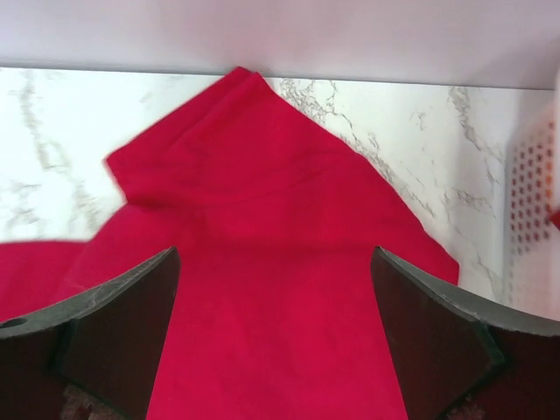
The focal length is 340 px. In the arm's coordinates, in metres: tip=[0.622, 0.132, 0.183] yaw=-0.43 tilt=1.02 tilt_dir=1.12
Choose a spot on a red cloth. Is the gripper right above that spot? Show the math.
Red cloth: pixel (275, 213)
Spot straight below the gripper: (267, 262)
Gap right in the picture ~ 0.006 m
Gap up in the picture ~ 0.044 m
Picture right, in the arm's axes = (cos(yaw), sin(yaw)) = (cos(-0.43), sin(-0.43)) = (0.909, -0.417)
Picture up, in the arm's axes = (-sin(yaw), cos(yaw)) = (0.417, 0.909)
Move = gap right * picture right + gap up * picture up = 0.006 * (0.909, -0.417) + 0.044 * (0.417, 0.909) = (0.024, 0.037) m
Goal = tip + move = (0.622, 0.132) + (0.024, 0.037) = (0.646, 0.169) m
Distance to move = sqrt(0.024**2 + 0.037**2) = 0.044 m
Lined up (within 0.02 m)? 0.044 >= 0.02, so no
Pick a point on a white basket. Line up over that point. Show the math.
White basket: pixel (531, 241)
Spot straight below the gripper: (267, 262)
Gap right in the picture ~ 0.213 m
Gap up in the picture ~ 0.015 m
Picture right, in the arm's axes = (cos(yaw), sin(yaw)) = (cos(-0.43), sin(-0.43)) = (0.909, -0.417)
Picture up, in the arm's axes = (-sin(yaw), cos(yaw)) = (0.417, 0.909)
Move = gap right * picture right + gap up * picture up = 0.213 * (0.909, -0.417) + 0.015 * (0.417, 0.909) = (0.200, -0.075) m
Goal = tip + move = (0.622, 0.132) + (0.200, -0.075) = (0.822, 0.057) m
Distance to move = sqrt(0.200**2 + (-0.075)**2) = 0.214 m
Lined up before moving (within 0.02 m)? 0.214 >= 0.02, so no
